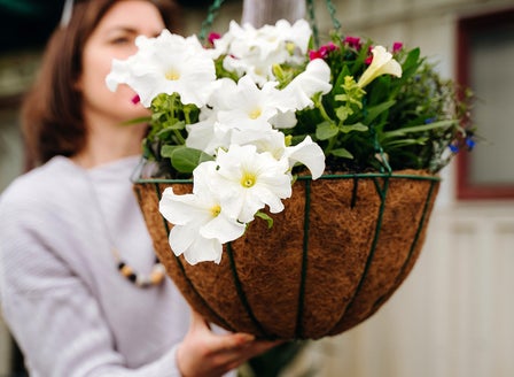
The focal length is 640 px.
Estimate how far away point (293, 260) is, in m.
0.792
